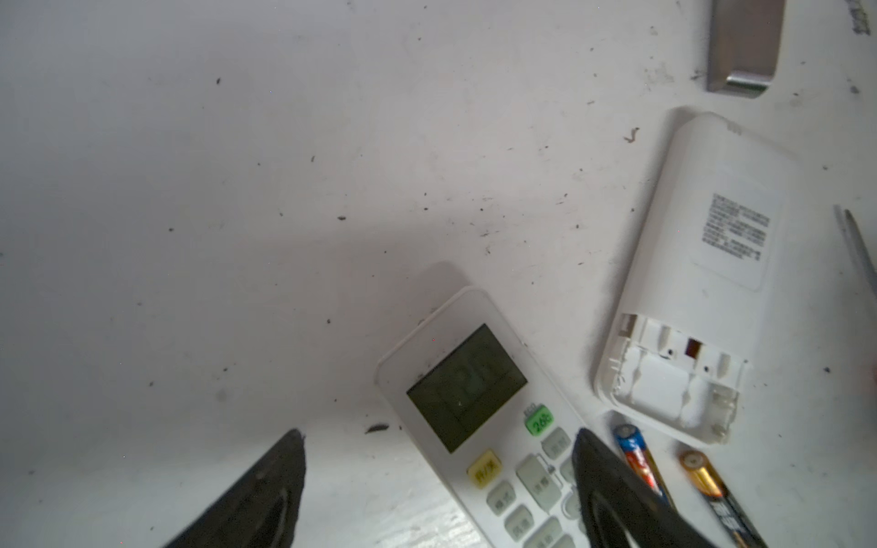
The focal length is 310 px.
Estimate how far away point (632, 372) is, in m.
0.125
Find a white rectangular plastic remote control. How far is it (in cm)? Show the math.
Position in the image: (491, 423)
Endpoints: (442, 480), (559, 392)
Size in the image = √((559 - 442)² + (480 - 392)²) = 146 px
True size ≈ 5.3 cm
Distance from the camera = focal length × true size / size in the image = 310 × 5.3 / 146 = 11.3 cm
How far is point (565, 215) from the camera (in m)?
0.138
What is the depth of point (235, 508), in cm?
6.5
